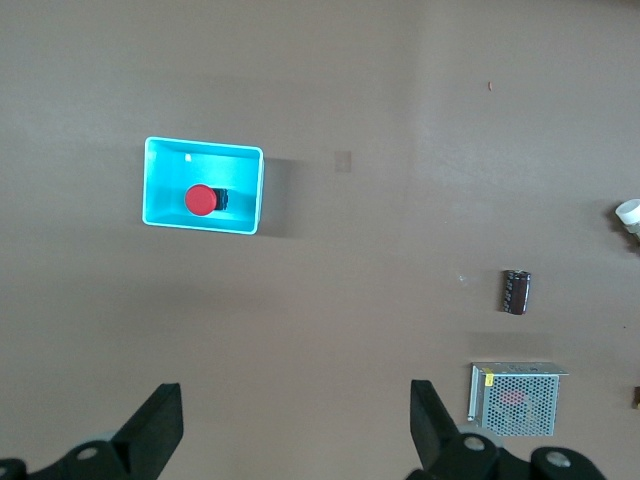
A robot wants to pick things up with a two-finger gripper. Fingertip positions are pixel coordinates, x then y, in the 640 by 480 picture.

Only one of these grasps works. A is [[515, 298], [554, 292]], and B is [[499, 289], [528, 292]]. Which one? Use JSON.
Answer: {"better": "B", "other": "finger_hits_object"}

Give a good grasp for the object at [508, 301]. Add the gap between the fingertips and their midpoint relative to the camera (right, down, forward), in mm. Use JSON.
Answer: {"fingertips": [[510, 319], [518, 261]], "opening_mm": 88, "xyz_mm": [284, 69, 574]}

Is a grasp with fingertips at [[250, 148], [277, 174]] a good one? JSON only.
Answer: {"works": false, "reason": "finger_hits_object"}

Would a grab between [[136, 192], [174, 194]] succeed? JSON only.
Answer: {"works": true}

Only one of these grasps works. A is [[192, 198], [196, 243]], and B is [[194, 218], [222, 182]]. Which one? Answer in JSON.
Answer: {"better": "B", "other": "finger_hits_object"}

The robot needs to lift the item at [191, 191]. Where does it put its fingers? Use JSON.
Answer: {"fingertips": [[204, 177], [209, 222]]}

